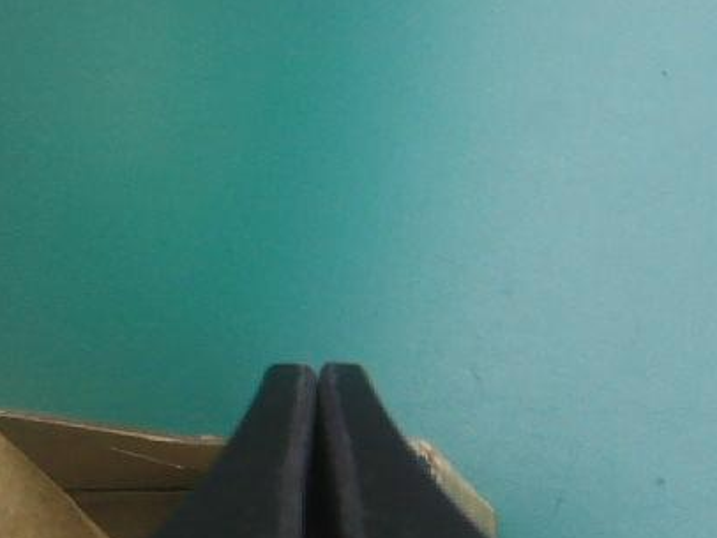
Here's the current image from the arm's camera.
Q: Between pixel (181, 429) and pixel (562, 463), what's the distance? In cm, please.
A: roughly 15.8 cm
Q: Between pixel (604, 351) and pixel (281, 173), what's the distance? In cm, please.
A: roughly 16.1 cm
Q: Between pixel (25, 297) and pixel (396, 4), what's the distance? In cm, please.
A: roughly 22.9 cm
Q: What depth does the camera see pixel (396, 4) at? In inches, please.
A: It's about 16.6 in away.
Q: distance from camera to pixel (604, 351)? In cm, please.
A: The depth is 36.0 cm.
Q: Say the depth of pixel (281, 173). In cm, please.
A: It's roughly 40.7 cm from the lens.
